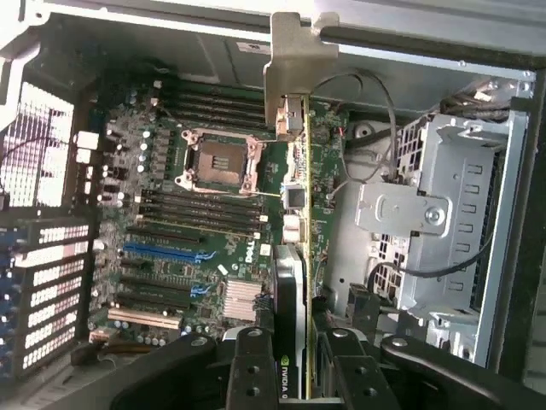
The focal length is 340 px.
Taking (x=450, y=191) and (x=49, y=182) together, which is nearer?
(x=450, y=191)

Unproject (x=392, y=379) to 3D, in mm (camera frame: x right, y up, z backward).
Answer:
(34, -48, -94)

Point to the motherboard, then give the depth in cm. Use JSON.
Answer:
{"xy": [204, 213], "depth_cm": 40.3}

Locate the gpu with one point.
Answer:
(294, 257)

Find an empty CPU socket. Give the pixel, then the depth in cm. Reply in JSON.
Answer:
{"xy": [217, 163], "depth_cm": 40.2}

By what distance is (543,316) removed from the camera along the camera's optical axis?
0.851ft

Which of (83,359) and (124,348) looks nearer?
(83,359)

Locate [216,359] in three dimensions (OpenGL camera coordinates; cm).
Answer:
(-1.7, -4.4, -9.9)

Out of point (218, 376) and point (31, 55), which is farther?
point (31, 55)

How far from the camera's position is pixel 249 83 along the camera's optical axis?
385 mm

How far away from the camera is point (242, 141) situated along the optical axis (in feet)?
1.321

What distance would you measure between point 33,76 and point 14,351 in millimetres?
248

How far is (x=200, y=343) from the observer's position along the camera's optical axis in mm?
98

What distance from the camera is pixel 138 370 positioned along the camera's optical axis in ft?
0.275

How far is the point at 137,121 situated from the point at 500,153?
39.4 cm

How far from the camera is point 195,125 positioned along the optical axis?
0.403 meters

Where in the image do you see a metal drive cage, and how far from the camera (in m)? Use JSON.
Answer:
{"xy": [444, 213], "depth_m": 0.323}

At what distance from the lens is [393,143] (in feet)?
1.046

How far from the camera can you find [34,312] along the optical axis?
321 mm

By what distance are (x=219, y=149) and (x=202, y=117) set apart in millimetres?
43

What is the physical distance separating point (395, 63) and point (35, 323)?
0.408 meters
